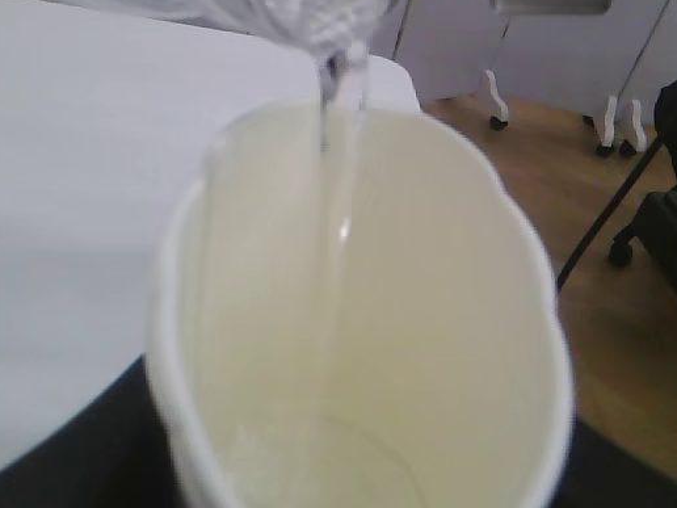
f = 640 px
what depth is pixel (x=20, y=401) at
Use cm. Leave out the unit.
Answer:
23
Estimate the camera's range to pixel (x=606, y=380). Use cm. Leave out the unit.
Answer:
121
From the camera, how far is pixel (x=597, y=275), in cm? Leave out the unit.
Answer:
144
